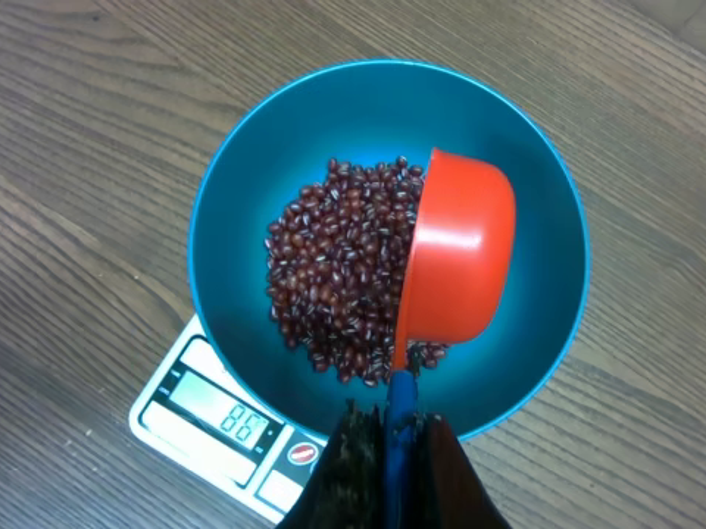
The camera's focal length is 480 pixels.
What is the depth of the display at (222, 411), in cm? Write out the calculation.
Physical size ≈ 5.2 cm
Endpoints: (178, 382), (259, 436)
Size in the image = √((259 − 178)² + (436 − 382)²) = 97 px
Depth = focal length × physical size ÷ size in the image = 480 × 5.2 ÷ 97 = 25.7 cm
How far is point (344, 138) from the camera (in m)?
0.252
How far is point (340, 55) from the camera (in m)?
0.326
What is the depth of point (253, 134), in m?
0.207
